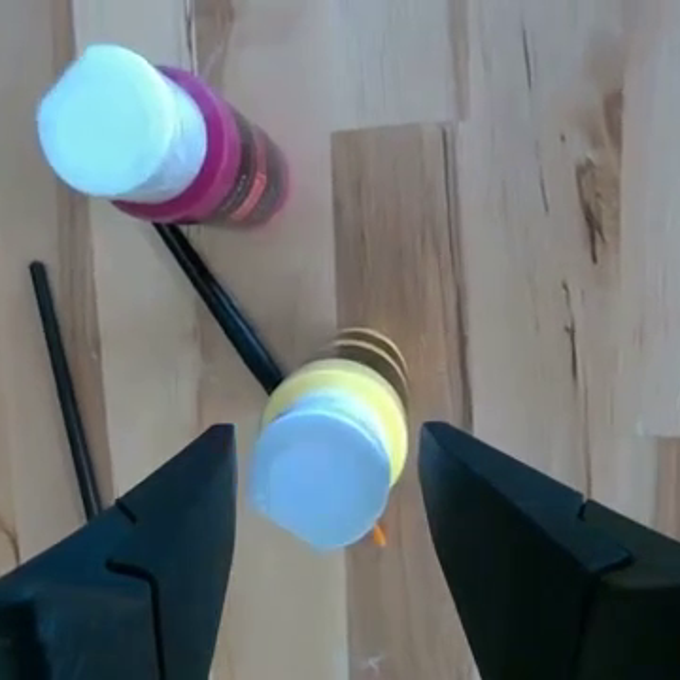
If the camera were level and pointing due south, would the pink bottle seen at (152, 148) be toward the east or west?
east

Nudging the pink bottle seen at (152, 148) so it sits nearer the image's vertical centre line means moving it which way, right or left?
right

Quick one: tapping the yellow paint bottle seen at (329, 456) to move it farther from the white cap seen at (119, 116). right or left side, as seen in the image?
left

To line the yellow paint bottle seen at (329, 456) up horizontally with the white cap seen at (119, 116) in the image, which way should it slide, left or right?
left

